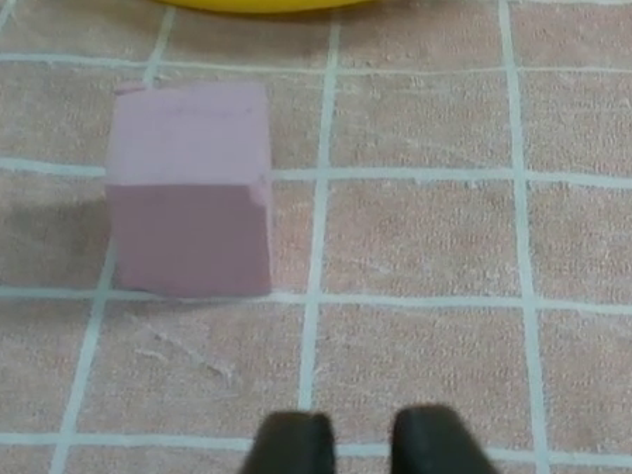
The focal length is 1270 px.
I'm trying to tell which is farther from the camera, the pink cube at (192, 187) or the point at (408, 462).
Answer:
The pink cube at (192, 187)
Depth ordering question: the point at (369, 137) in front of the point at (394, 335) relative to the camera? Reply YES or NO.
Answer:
NO
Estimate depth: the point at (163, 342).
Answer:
11.1 in
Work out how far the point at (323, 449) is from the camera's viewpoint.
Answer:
4.2 in
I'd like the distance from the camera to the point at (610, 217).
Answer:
12.0 in
